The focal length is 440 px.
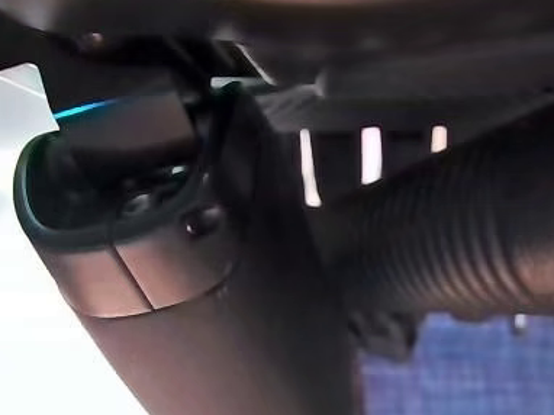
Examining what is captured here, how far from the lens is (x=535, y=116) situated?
0.066 meters

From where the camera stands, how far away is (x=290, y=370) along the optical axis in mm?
80

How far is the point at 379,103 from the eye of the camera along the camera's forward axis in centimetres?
8.5

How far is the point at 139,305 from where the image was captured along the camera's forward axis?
71 mm

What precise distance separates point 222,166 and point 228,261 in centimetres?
1.4

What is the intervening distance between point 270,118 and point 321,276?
0.102ft

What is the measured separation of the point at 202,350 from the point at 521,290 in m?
0.054

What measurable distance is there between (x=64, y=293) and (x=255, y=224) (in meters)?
0.030

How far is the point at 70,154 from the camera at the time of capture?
6.8 cm

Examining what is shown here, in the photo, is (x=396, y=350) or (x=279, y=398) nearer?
(x=279, y=398)

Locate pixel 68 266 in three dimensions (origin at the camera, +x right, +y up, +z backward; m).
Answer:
(-0.029, -0.009, -0.066)

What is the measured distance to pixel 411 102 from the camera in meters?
0.082

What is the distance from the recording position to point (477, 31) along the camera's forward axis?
5.1 cm

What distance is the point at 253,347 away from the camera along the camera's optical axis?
7.5cm

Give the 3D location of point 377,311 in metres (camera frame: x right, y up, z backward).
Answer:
(0.022, -0.023, -0.093)

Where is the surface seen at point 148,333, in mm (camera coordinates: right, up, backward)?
(-21, -21, -74)

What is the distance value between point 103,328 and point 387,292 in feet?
0.167

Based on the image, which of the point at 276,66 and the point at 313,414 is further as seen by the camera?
the point at 313,414

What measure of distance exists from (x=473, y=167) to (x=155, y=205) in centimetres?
5.0

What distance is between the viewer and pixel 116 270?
0.068 m
